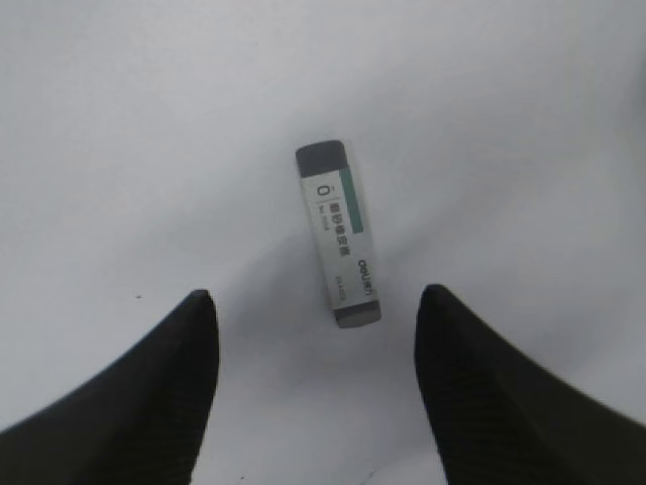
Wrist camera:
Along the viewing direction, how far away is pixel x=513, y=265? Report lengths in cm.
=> 16.6
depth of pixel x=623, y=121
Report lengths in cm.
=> 15.7
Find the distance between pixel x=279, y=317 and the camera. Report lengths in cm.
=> 16.7
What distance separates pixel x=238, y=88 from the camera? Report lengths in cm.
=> 14.9
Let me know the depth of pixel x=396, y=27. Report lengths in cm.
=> 14.7
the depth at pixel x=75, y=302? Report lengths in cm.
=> 16.2
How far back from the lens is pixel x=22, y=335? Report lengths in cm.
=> 16.4
